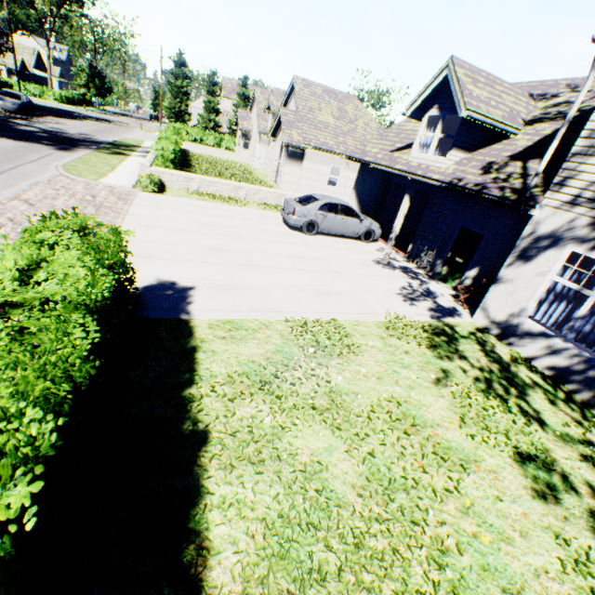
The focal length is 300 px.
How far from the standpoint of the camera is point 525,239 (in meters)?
7.75

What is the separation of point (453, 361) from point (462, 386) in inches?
35.1

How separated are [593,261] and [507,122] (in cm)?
588

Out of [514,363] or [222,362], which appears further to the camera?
[514,363]

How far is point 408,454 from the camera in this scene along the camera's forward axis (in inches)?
168

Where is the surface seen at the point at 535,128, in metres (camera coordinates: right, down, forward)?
(7.84, -5.55, 9.78)

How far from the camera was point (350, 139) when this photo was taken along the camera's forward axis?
74.7ft

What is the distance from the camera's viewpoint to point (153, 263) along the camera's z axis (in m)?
7.56

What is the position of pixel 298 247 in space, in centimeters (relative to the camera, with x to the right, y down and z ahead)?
(5, -190, 1138)

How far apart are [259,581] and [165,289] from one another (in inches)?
215

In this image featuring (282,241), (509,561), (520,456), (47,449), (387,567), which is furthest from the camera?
(282,241)

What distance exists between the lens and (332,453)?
13.1 ft

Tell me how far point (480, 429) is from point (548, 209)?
19.0 ft

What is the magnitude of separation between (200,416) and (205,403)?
0.32 meters

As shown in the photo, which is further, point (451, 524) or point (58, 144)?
point (58, 144)

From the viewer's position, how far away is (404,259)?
13312 millimetres

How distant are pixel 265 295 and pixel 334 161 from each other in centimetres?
1820

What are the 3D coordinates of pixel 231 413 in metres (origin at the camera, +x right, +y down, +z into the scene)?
(-0.94, 1.63, 4.20)

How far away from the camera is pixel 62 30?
61344 mm

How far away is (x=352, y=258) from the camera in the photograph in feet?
38.3

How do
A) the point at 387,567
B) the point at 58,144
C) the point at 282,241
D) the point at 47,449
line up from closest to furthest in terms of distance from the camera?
the point at 47,449 → the point at 387,567 → the point at 282,241 → the point at 58,144

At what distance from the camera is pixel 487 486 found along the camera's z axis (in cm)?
411

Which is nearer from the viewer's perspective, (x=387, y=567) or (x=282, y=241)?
(x=387, y=567)
